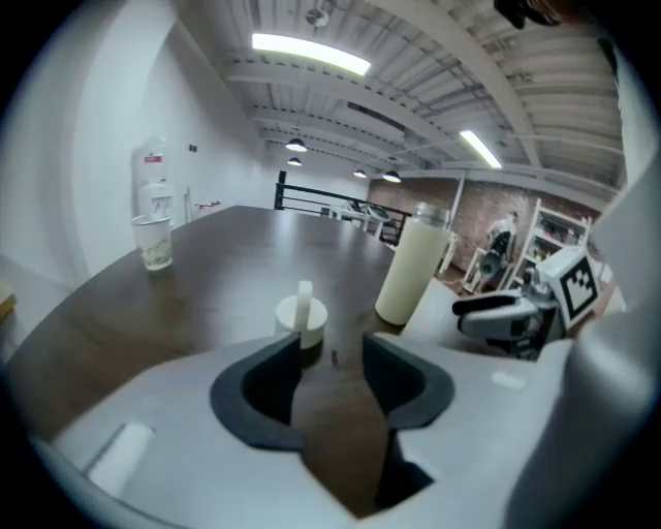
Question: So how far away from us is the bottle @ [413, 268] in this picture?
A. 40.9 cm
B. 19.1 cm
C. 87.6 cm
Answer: B. 19.1 cm

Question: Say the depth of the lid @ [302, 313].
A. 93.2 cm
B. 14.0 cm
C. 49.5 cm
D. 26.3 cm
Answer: B. 14.0 cm

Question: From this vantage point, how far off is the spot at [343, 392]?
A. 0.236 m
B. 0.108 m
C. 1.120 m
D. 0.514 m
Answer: B. 0.108 m

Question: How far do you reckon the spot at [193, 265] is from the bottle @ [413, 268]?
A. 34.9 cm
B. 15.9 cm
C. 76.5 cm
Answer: A. 34.9 cm

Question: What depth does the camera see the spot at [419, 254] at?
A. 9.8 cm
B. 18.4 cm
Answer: B. 18.4 cm

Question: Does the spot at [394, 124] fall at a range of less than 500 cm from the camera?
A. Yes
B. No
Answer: A. Yes

